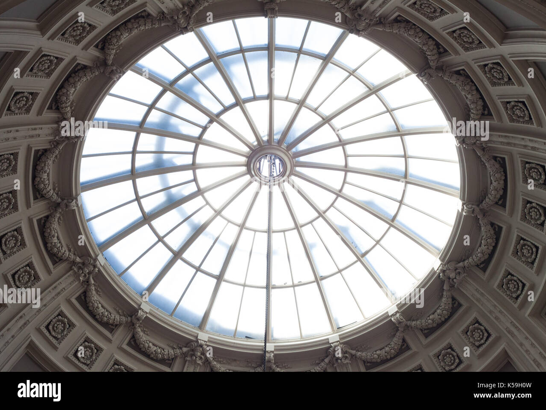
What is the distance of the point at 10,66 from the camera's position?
8.85 metres

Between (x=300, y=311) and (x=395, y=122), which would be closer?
(x=395, y=122)

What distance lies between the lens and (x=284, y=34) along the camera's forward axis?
11.9m

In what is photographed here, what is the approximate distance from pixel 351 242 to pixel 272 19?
8449 millimetres

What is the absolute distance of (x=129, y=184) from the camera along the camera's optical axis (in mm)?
14439

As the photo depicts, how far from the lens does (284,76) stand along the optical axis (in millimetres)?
13210

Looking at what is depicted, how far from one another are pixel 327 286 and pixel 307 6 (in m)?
10.1

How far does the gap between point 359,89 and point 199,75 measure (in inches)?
192

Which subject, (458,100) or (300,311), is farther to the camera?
(300,311)

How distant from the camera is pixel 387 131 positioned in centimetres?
1396

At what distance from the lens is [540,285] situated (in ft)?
38.0

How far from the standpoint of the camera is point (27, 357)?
39.6ft

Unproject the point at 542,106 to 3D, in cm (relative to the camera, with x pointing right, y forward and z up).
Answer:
(583, 921, 212)

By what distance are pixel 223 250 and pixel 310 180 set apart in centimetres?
428

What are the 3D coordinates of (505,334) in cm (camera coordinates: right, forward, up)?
(678, 1243, -377)

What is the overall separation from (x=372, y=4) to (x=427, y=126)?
477 centimetres

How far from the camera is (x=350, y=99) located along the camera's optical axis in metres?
13.5

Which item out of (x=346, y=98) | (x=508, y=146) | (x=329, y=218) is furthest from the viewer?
(x=329, y=218)

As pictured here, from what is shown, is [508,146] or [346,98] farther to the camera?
[346,98]

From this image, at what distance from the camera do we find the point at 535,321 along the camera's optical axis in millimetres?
11709

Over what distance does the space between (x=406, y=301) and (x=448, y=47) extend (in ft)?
27.6

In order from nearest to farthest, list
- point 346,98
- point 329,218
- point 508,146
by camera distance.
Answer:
point 508,146 < point 346,98 < point 329,218

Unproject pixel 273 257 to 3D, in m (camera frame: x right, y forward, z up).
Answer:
(0.00, 16.78, -2.06)
